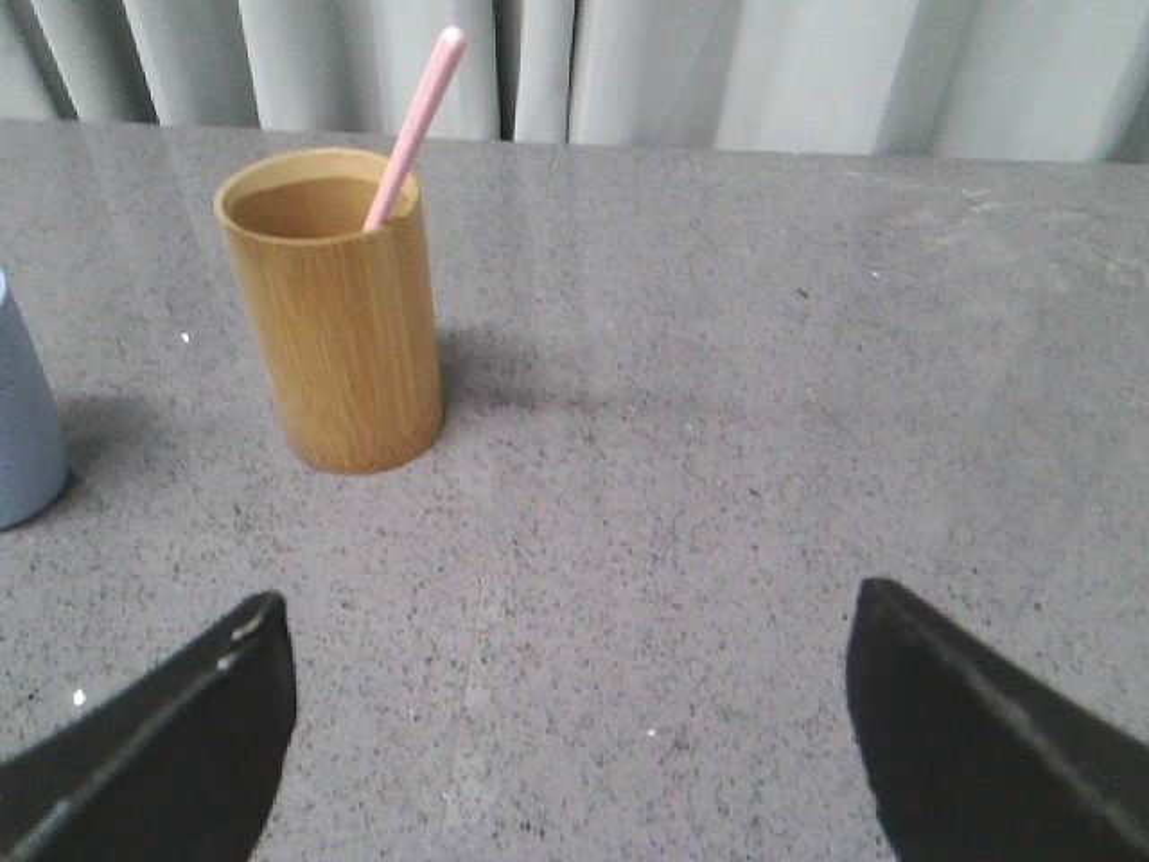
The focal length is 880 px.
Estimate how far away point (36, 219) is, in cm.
59.5
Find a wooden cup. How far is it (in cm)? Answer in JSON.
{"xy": [336, 295], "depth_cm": 35.2}
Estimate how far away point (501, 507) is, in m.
0.411
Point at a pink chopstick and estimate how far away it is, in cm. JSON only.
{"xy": [453, 43], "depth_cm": 27.8}
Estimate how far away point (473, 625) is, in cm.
36.3
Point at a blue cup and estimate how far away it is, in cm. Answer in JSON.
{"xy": [33, 462], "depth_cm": 38.9}
